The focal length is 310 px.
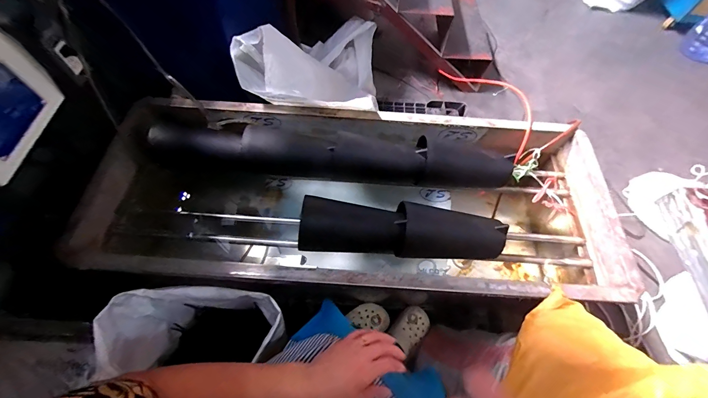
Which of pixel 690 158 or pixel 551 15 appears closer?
pixel 690 158

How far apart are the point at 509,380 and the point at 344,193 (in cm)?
66.6

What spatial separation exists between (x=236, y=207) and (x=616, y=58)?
2.426 m

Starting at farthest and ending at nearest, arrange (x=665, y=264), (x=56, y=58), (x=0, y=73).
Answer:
(x=665, y=264) > (x=56, y=58) > (x=0, y=73)

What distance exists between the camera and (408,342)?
0.892m

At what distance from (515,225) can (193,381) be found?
1.034 meters

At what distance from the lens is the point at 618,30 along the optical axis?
205.0 cm

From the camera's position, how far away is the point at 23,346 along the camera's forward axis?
0.787 metres

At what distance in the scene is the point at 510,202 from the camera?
1062 mm

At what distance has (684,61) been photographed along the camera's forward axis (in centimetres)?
193.6

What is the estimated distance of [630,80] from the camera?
1818 mm

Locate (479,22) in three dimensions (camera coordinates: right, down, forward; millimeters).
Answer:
(681, -964, 1675)

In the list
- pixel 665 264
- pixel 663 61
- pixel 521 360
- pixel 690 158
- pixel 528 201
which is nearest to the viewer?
pixel 521 360

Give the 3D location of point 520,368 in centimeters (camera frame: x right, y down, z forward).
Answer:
(29.9, 30.4, 55.1)

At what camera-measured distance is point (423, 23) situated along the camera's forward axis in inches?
87.33

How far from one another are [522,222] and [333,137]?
0.737 metres

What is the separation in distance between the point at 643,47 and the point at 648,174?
1.164 meters

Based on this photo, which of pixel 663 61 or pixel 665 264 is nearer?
pixel 665 264

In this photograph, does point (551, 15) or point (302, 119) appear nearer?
point (302, 119)

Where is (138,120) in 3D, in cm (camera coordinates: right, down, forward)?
(-62.4, -22.7, 88.8)

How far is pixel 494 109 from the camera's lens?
1.710 metres

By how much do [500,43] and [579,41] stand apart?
0.574m

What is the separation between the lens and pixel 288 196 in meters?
1.067
